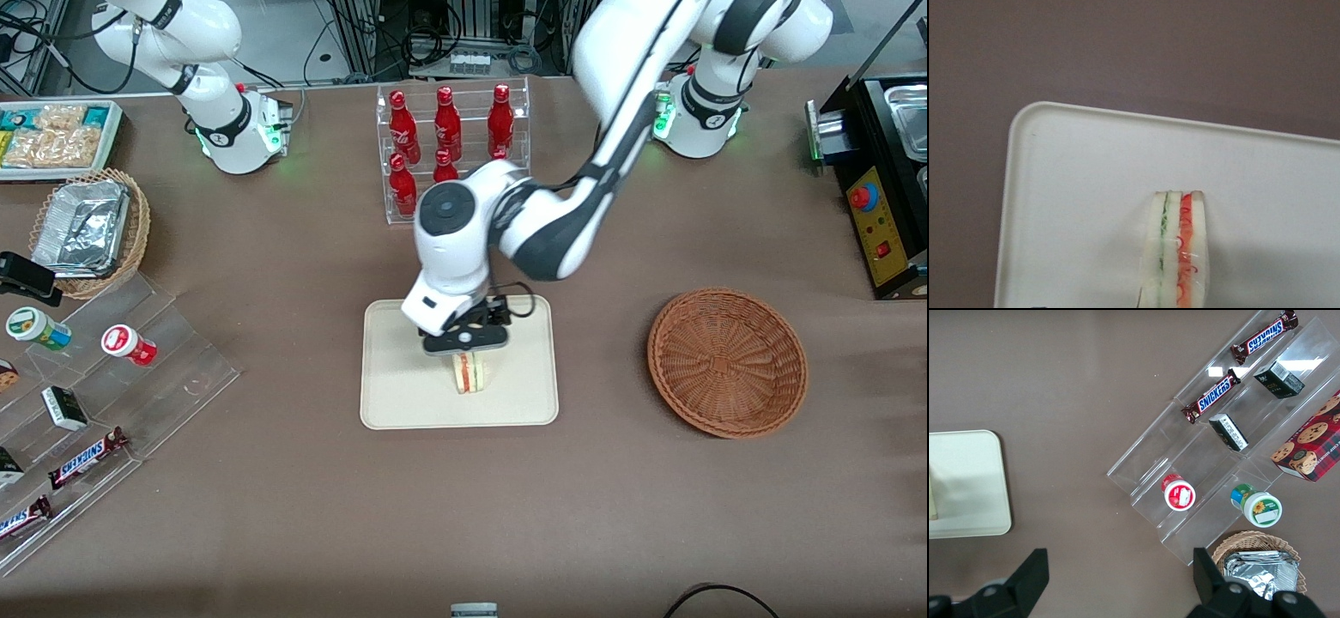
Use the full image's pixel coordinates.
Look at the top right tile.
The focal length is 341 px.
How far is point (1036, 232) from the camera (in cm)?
32.9
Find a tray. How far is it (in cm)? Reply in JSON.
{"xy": [1068, 183], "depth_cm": 32.6}
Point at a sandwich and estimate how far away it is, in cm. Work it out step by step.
Position in the image: (1174, 274)
Endpoints: (1138, 269), (1208, 277)
Apparent size = √((1208 − 1138)² + (277 − 269)²) = 70 px
Physical size ≈ 5.2 cm
Depth = focal length × physical size / apparent size = 341 × 5.2 / 70 = 25.3 cm
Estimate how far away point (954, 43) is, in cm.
32.0
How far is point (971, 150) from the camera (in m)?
0.326
